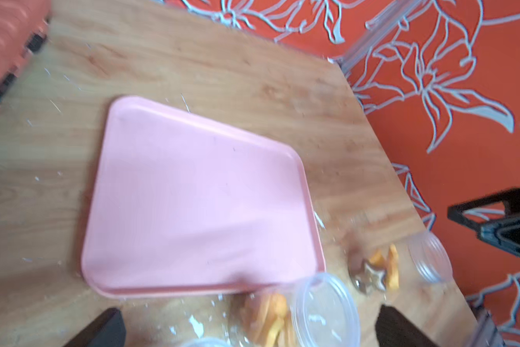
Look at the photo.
- How much more forward travel do the fingers need to be level with the tray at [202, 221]?
- 7.8 inches
- Left/right offset of the tray with respect to the end effector?
- left: 2.1 inches
